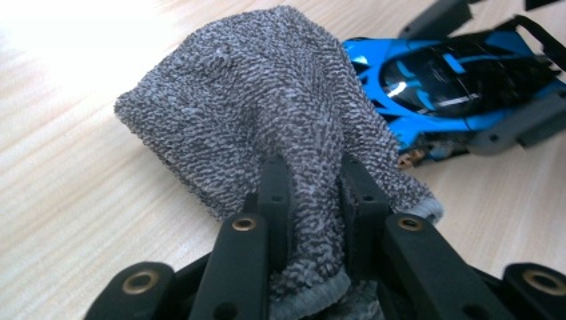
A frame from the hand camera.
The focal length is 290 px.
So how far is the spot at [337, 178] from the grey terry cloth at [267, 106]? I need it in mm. 34 millimeters
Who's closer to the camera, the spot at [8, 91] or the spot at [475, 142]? the spot at [475, 142]
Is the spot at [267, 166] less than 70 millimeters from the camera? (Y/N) N
